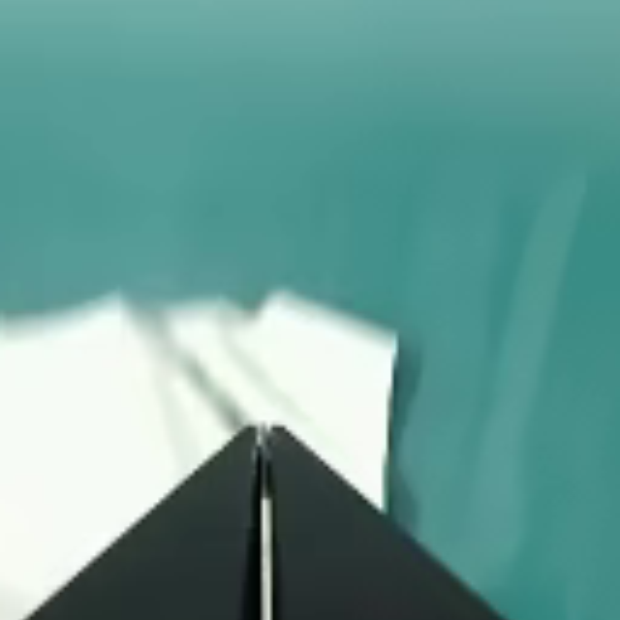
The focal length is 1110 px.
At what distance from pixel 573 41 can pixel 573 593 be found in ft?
0.889

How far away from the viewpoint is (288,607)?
112 millimetres

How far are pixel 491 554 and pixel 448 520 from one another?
0.94 inches

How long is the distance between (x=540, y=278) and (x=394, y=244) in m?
0.071

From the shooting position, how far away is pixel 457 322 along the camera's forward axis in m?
0.536

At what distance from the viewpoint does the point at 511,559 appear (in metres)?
0.511

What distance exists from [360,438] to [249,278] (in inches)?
3.88

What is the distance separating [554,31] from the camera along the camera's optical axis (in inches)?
22.76

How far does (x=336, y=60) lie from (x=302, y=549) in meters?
0.489

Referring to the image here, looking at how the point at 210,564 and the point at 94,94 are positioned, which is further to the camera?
the point at 94,94

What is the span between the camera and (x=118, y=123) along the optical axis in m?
0.590

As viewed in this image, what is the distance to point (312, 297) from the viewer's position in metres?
0.546

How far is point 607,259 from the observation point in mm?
538

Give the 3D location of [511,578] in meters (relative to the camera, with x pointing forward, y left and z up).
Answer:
(0.508, -0.089, -0.120)

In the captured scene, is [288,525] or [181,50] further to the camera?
[181,50]

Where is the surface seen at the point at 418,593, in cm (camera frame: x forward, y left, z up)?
(11.6, -1.1, -2.9)

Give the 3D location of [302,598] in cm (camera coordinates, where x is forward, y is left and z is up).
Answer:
(11.3, 0.1, -2.9)

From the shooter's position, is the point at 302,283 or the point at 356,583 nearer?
the point at 356,583

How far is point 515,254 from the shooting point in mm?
543

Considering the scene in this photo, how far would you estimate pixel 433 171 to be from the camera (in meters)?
0.563

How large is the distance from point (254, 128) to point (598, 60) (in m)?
0.175
